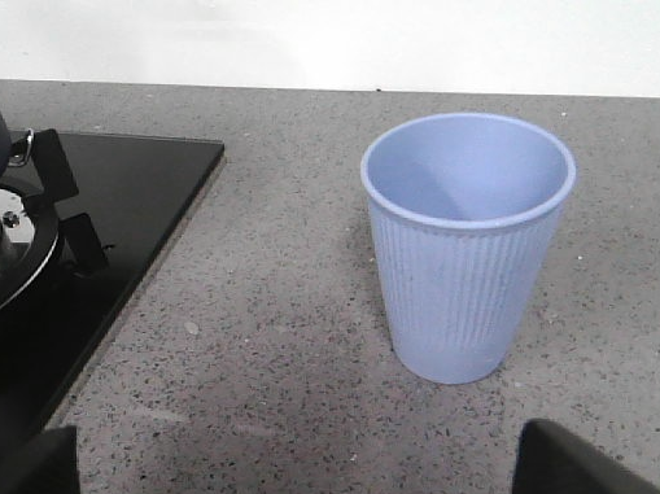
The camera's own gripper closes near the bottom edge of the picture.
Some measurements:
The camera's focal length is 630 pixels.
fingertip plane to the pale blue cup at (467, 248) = 12.3 centimeters.
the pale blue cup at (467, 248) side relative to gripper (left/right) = Right.
